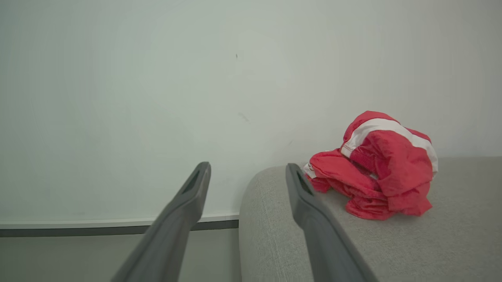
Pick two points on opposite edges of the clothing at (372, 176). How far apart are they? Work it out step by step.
Real size ~ 16.1 cm
Opposite edges: (353, 214), (400, 124)
Apparent size = sqrt((400 - 353)**2 + (214 - 124)**2) = 102 px
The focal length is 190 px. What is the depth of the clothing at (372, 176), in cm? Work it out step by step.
Depth = focal length * real size / apparent size = 190 * 16.1 / 102 = 30.0 cm
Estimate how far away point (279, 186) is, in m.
0.410
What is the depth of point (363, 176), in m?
0.296
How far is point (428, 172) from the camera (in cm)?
27.5
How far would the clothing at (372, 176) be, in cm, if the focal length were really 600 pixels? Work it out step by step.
Depth = focal length * real size / apparent size = 600 * 16.1 / 102 = 94.7 cm
